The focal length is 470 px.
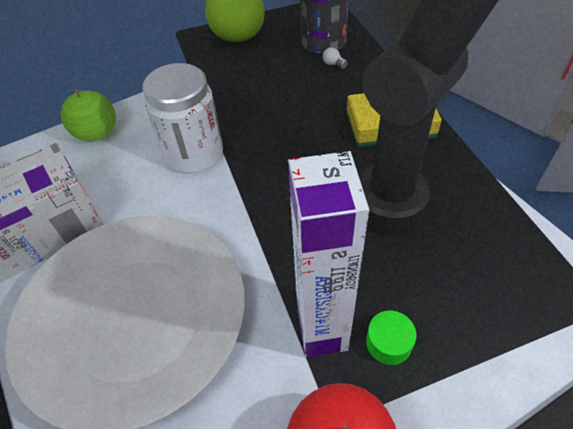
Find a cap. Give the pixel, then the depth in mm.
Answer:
(391, 338), 391 mm

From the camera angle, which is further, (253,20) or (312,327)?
(253,20)

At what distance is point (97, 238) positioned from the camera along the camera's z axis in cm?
47.2

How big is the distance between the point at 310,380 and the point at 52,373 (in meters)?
0.214

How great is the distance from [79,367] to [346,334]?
0.228 meters

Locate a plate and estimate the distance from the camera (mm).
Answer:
(124, 324), 430 mm

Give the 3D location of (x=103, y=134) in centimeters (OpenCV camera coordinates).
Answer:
(-21.7, -9.4, 56.7)

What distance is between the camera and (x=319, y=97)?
2.023ft

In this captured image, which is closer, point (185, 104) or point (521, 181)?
point (185, 104)

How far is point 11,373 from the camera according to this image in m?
0.390

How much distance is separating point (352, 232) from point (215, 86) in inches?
17.17

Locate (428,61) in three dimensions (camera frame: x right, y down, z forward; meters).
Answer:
(0.099, -0.107, 0.328)

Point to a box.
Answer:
(326, 247)

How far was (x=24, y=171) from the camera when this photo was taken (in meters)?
0.453

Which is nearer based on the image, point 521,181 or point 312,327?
point 312,327

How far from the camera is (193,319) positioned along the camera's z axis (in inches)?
16.94

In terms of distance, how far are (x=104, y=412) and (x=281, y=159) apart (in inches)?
12.30

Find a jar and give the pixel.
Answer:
(183, 117)

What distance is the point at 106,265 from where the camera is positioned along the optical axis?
1.529 feet

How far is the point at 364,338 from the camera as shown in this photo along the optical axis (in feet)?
1.361

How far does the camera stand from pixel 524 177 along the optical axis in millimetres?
1740
